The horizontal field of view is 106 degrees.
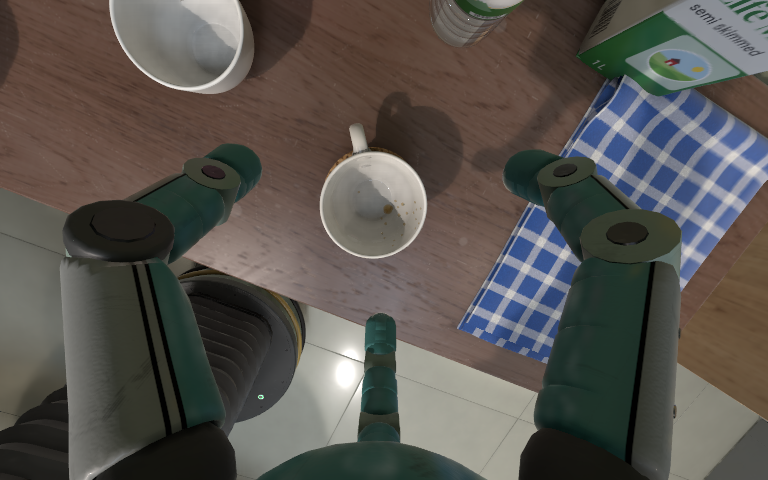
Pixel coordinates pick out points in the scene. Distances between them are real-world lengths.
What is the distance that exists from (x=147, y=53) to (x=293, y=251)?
0.197m

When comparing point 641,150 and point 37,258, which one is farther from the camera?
point 37,258

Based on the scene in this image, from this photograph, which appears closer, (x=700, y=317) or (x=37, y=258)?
(x=700, y=317)

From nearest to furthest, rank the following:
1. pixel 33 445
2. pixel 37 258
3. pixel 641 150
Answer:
pixel 641 150, pixel 33 445, pixel 37 258

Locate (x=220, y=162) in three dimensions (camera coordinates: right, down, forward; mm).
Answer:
(-55, -26, 97)

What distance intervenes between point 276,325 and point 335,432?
779mm

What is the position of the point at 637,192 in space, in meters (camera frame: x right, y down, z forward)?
(0.276, -0.052, 0.317)

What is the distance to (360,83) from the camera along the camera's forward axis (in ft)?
0.901

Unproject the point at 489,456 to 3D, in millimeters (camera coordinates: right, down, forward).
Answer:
(536, 1099, 1480)

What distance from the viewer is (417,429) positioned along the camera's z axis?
1404mm

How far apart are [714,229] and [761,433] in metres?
2.201

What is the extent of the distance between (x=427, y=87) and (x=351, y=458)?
1.000ft

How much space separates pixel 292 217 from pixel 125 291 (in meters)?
0.256

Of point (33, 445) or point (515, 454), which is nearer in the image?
point (33, 445)

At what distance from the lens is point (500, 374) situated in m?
0.372

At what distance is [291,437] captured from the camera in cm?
136.6

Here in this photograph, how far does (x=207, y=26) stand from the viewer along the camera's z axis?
0.817 feet

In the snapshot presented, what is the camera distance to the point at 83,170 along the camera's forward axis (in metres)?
0.278

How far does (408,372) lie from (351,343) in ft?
0.981

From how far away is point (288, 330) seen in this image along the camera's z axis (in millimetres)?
949

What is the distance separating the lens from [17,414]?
4.066 ft

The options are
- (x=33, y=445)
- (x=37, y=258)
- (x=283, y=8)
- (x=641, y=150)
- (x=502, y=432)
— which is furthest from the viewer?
(x=502, y=432)

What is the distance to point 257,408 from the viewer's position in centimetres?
101.3
